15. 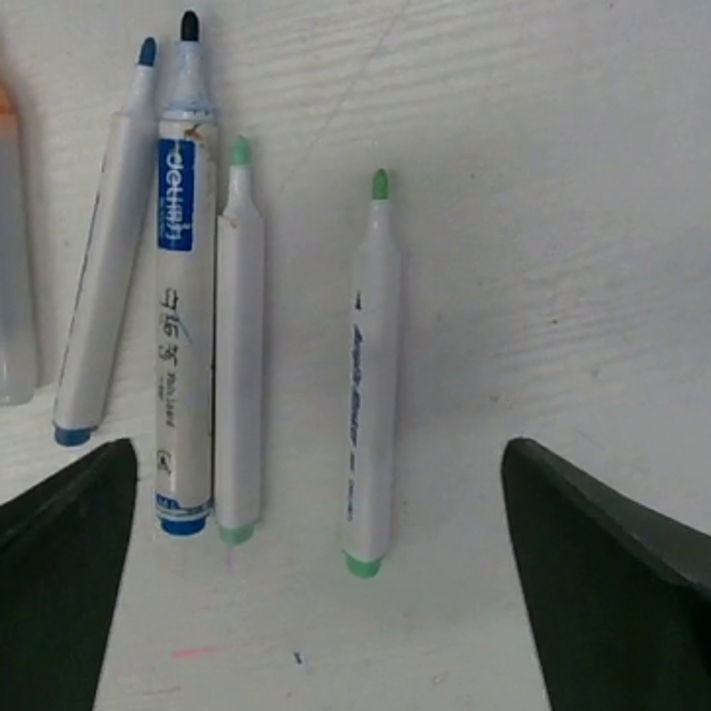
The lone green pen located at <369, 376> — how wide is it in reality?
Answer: 1.3 cm
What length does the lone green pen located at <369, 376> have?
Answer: 11.4 cm
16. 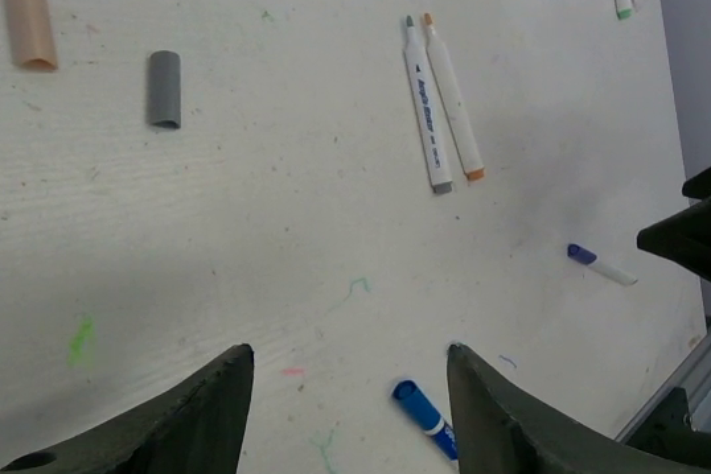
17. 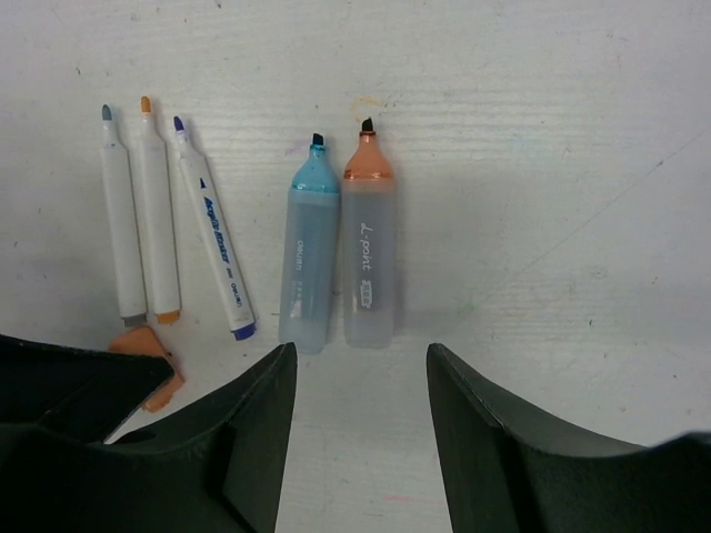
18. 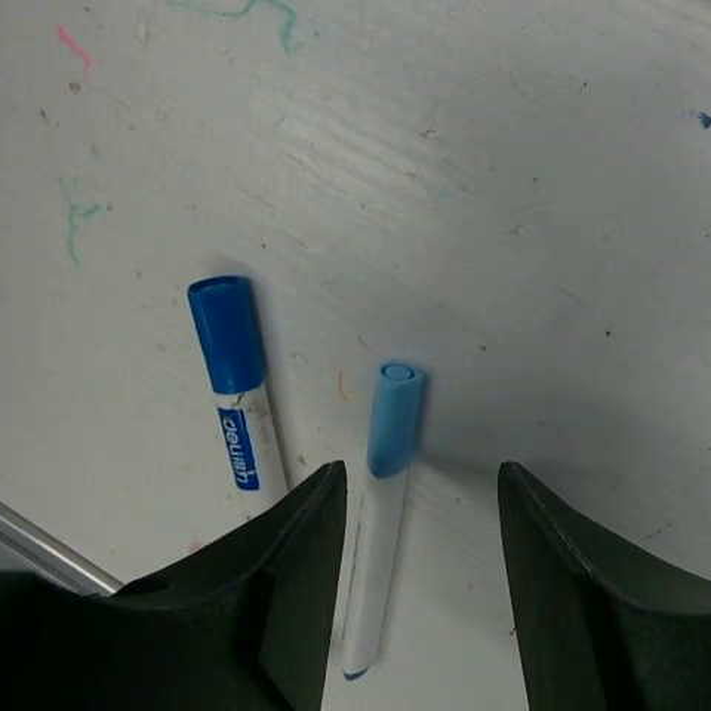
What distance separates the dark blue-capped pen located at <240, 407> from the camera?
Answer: 16.5 cm
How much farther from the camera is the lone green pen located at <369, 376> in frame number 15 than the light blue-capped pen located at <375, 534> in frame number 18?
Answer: 3.5 cm
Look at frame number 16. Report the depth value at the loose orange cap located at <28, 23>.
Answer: 18.5 cm
